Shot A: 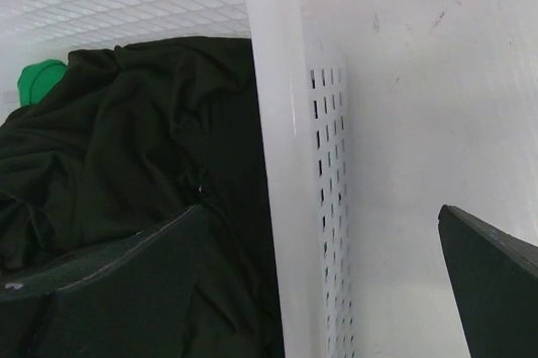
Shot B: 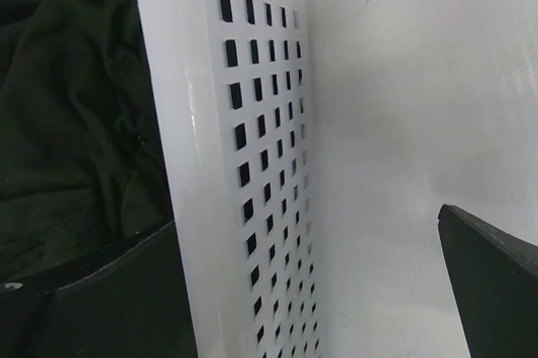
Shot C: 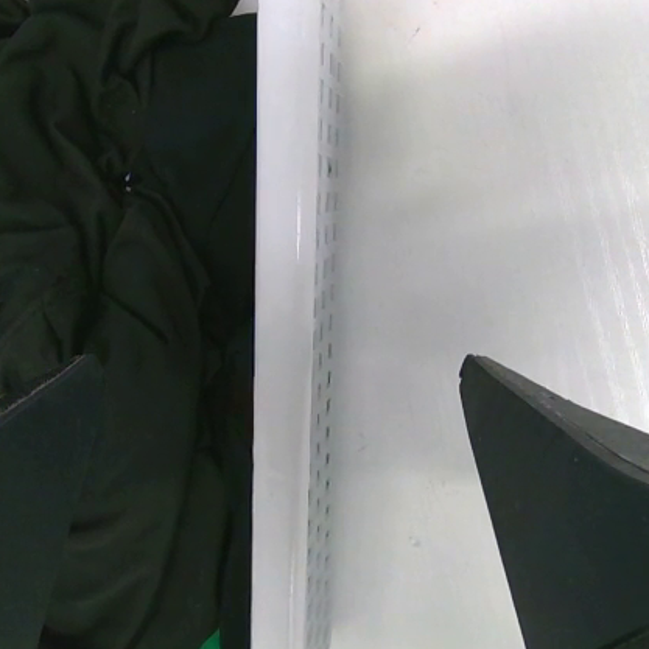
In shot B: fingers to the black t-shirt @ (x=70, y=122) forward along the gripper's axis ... 2 inches
